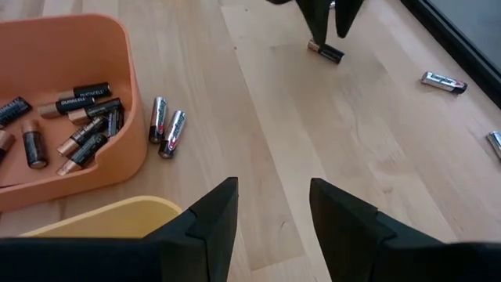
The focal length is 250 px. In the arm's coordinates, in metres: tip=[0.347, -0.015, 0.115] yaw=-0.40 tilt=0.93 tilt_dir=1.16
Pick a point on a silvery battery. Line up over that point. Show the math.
Silvery battery: pixel (159, 112)
Going straight down, the gripper lands at: (262, 242)
Offset right in the image ≈ -0.104 m
Offset up in the image ≈ 0.119 m
Image right, in the arm's axes = (cos(yaw), sin(yaw)) = (cos(-0.40), sin(-0.40)) = (0.921, -0.389)
Image up, in the arm's axes = (-sin(yaw), cos(yaw)) = (0.389, 0.921)
Move = offset right × image right + offset up × image up = -0.104 × (0.921, -0.389) + 0.119 × (0.389, 0.921) = (-0.049, 0.150) m
Goal = tip + move = (0.347, -0.015) + (-0.049, 0.150) = (0.298, 0.135) m
Length of the move = √((-0.049)² + 0.150²) = 0.158 m
Already lined up (within 0.02 m)? 0.158 ≥ 0.02, so no
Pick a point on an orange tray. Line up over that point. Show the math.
Orange tray: pixel (65, 52)
Going straight down, the gripper lands at: (262, 242)
Offset right in the image ≈ -0.187 m
Offset up in the image ≈ 0.154 m
Image right, in the arm's axes = (cos(yaw), sin(yaw)) = (cos(-0.40), sin(-0.40)) = (0.921, -0.389)
Image up, in the arm's axes = (-sin(yaw), cos(yaw)) = (0.389, 0.921)
Move = offset right × image right + offset up × image up = -0.187 × (0.921, -0.389) + 0.154 × (0.389, 0.921) = (-0.112, 0.215) m
Goal = tip + move = (0.347, -0.015) + (-0.112, 0.215) = (0.235, 0.200) m
Length of the move = √((-0.112)² + 0.215²) = 0.242 m
Already lined up (within 0.02 m)? 0.242 ≥ 0.02, so no
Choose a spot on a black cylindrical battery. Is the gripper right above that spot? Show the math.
Black cylindrical battery: pixel (35, 150)
Going straight down, the gripper lands at: (262, 242)
Offset right in the image ≈ -0.202 m
Offset up in the image ≈ 0.069 m
Image right, in the arm's axes = (cos(yaw), sin(yaw)) = (cos(-0.40), sin(-0.40)) = (0.921, -0.389)
Image up, in the arm's axes = (-sin(yaw), cos(yaw)) = (0.389, 0.921)
Move = offset right × image right + offset up × image up = -0.202 × (0.921, -0.389) + 0.069 × (0.389, 0.921) = (-0.159, 0.142) m
Goal = tip + move = (0.347, -0.015) + (-0.159, 0.142) = (0.188, 0.127) m
Length of the move = √((-0.159)² + 0.142²) = 0.213 m
Lined up (within 0.02 m)? 0.213 ≥ 0.02, so no
